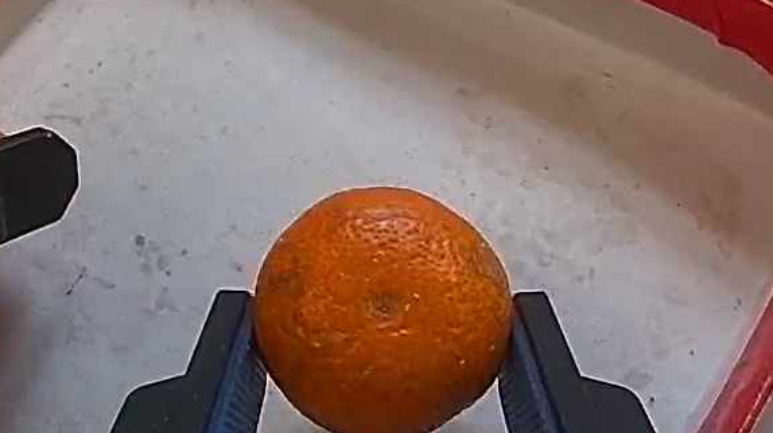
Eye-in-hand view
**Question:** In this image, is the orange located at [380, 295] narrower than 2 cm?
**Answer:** no

